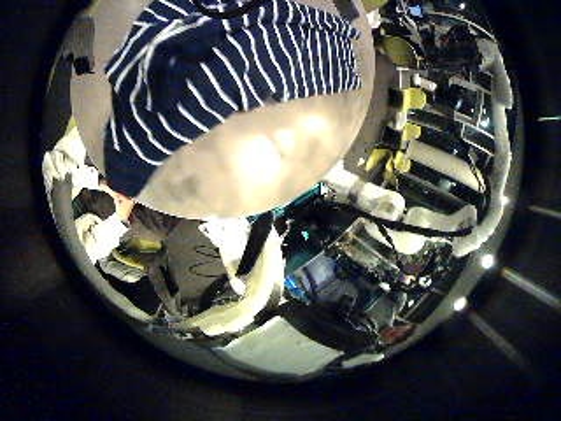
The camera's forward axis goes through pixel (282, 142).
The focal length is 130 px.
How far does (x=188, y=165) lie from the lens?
0.671 feet

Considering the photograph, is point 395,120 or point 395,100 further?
point 395,120

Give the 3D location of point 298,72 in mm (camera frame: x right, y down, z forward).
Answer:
(33, -139, 247)

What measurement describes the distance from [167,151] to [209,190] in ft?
0.408

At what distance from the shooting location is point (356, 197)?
409mm

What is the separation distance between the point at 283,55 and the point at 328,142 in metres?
0.274

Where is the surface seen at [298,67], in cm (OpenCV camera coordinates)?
(3.3, -14.9, 24.3)

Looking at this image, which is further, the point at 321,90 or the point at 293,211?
the point at 293,211

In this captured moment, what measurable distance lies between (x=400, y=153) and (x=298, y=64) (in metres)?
3.646

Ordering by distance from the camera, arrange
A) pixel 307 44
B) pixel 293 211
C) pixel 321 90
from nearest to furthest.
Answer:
pixel 307 44
pixel 321 90
pixel 293 211

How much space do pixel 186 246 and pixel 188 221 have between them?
399 millimetres

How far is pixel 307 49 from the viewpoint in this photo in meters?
0.243

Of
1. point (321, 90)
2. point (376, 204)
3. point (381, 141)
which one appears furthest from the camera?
point (381, 141)

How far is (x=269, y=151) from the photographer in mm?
287

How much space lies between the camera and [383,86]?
78.36 inches

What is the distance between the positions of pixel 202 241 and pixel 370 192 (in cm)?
163.3

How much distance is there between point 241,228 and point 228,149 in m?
0.276

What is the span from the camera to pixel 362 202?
39.3 centimetres

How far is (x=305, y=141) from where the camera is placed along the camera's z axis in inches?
13.15

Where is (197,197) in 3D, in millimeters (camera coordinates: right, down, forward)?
(-171, 111, 225)

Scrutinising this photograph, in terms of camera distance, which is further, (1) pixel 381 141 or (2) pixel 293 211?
(1) pixel 381 141

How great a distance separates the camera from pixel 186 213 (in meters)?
0.218

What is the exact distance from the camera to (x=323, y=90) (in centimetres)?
29.8
